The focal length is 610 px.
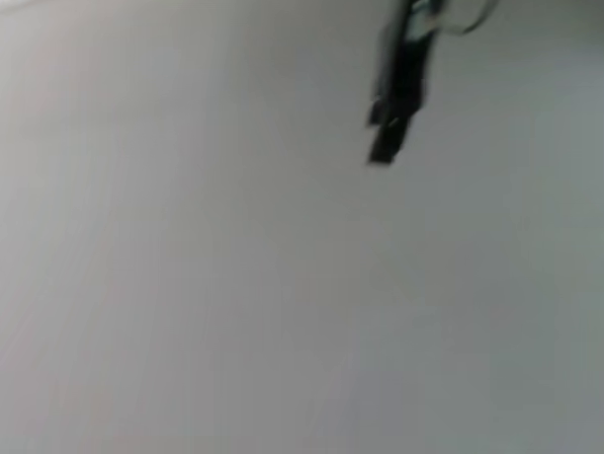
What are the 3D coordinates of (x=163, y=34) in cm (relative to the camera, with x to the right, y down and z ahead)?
(-13.3, -18.5, 59.4)

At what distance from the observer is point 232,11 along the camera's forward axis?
582 mm

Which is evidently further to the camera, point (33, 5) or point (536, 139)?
point (33, 5)

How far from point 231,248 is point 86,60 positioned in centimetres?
25.9

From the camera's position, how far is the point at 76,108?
0.591 m

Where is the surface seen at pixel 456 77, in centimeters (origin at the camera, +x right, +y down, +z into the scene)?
(12.5, -12.1, 50.5)

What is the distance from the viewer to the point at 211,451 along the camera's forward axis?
45.9 cm

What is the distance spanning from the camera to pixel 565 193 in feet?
1.506

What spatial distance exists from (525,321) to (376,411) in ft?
0.401

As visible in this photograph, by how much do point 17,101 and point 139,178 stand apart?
0.560 feet

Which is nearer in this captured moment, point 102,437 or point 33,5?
point 102,437

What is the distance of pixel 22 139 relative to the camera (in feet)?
1.950

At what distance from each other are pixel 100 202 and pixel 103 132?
0.071 meters

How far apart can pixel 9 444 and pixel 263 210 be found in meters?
0.278

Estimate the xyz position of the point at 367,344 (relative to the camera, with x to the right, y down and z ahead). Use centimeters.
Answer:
(4.9, 8.7, 45.7)

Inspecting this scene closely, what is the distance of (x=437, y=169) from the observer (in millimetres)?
485

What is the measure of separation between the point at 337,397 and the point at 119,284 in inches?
8.14

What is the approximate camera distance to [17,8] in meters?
0.651

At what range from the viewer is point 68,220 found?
0.552m

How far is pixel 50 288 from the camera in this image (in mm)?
534
